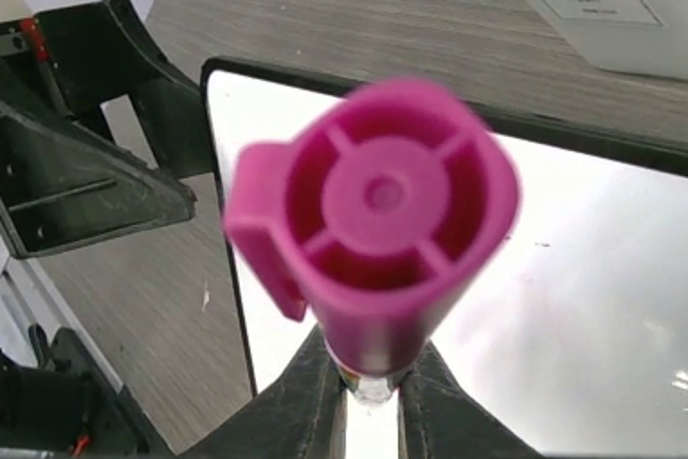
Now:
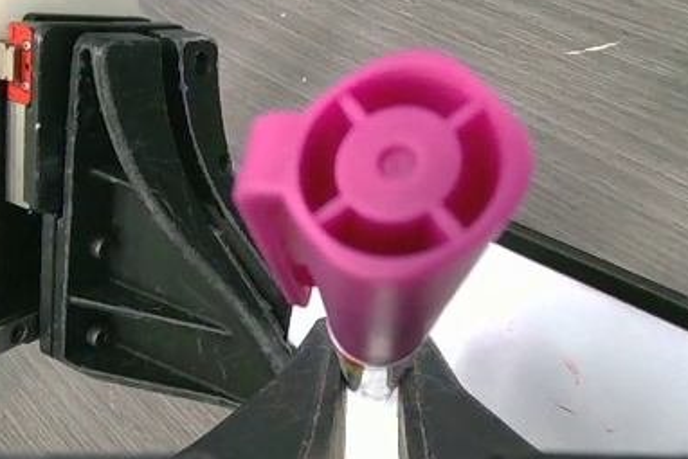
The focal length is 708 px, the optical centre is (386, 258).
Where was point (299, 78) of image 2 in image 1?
[296, 52]
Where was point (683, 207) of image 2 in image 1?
[552, 56]
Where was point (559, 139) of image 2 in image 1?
[464, 34]
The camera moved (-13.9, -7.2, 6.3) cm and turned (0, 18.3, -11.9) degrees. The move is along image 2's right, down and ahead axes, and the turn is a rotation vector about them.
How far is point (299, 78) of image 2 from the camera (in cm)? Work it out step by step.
In image 1: (296, 52)
Lens distortion: small
Corrected for the turn = (296, 52) rotated by (0, -18.3, 11.9) degrees = (101, -6)
Disparity in x = 101 - 299 = -198 px
Pixels from centre = 101 - 386 = -285 px
Depth = (focal length × move right - pixels from centre × move ahead) / disparity = (708 × (-13.9) - (-285) × 6.3) / (-198) = (-9841.2 - (-1795.5)) / (-198) = -8045.7 / (-198) = 40.6 cm
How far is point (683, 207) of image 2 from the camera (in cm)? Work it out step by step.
In image 1: (552, 56)
Lens distortion: small
Corrected for the turn = (552, 56) rotated by (0, -18.3, 11.9) degrees = (361, 77)
Disparity in x = 361 - 683 = -322 px
Pixels from centre = 361 - 386 = -25 px
Depth = (focal length × move right - pixels from centre × move ahead) / disparity = (708 × (-13.9) - (-25) × 6.3) / (-322) = (-9841.2 - (-157.5)) / (-322) = -9683.7 / (-322) = 30.1 cm
